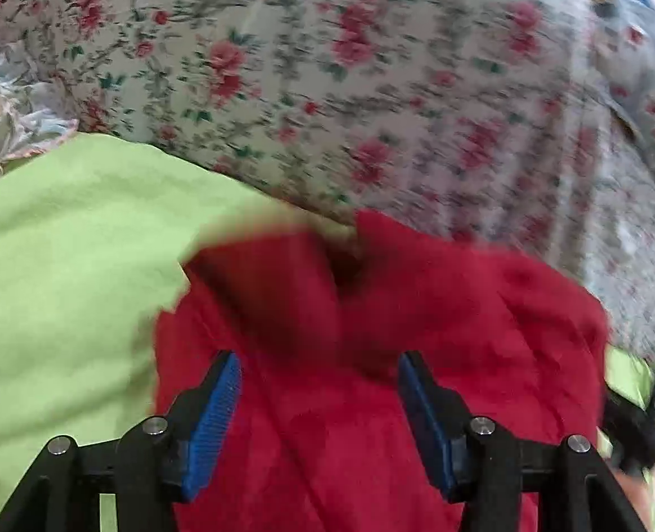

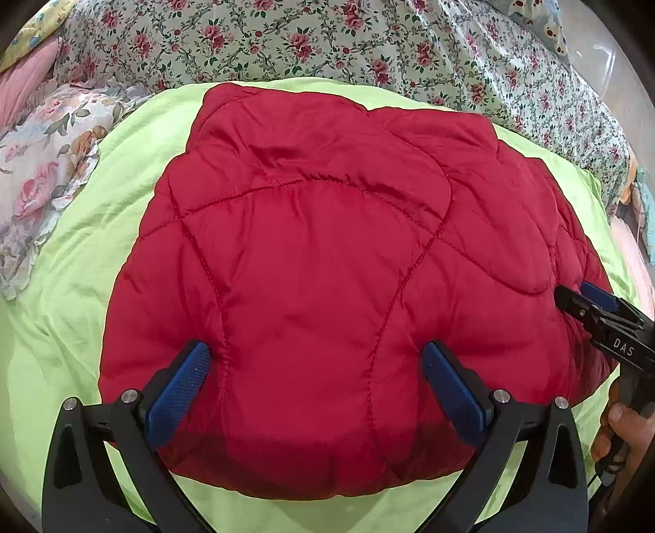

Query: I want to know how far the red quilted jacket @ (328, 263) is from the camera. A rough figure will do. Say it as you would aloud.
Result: eleven centimetres
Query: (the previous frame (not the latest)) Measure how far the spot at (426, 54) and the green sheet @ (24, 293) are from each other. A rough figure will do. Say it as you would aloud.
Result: thirty-four centimetres
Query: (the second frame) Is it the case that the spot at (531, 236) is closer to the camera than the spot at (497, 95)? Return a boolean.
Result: true
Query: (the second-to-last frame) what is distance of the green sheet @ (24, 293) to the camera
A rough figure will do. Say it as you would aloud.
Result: seventeen centimetres
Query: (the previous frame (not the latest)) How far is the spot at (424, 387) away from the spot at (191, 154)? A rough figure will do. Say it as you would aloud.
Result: twenty-eight centimetres
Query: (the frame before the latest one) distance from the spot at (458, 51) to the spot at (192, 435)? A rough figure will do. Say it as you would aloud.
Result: twenty-eight centimetres
